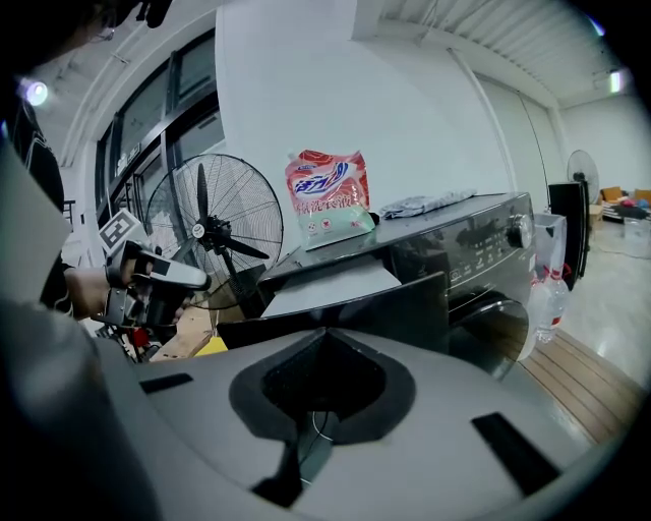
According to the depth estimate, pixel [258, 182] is 70.2 cm from the camera.
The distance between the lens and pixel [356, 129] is 81.5 cm.
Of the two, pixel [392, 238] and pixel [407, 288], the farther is pixel [392, 238].
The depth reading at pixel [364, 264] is 21.4 cm.
